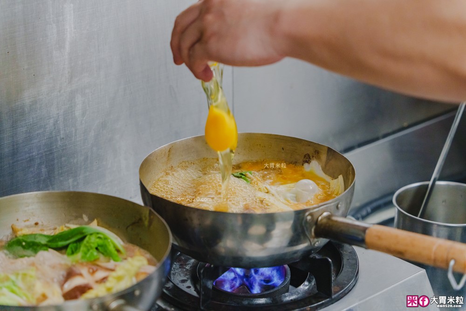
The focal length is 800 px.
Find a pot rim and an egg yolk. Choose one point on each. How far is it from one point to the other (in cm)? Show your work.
Pot rim: at (282, 212), depth ~ 70.6 cm
Egg yolk: at (221, 129), depth ~ 77.4 cm
Offset in the image plane ~ 9.3 cm
Depth offset = 77.4 - 70.6 = 6.8 cm
Distance = sqrt(offset in the image plane**2 + depth offset**2) = sqrt(9.3**2 + 6.8**2) = 11.5 cm
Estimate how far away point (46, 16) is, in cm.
84.3
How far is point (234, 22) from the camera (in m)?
0.694
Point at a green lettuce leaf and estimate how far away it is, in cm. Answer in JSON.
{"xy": [70, 239], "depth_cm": 71.6}
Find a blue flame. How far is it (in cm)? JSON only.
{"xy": [251, 279], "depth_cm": 82.0}
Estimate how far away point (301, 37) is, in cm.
67.1
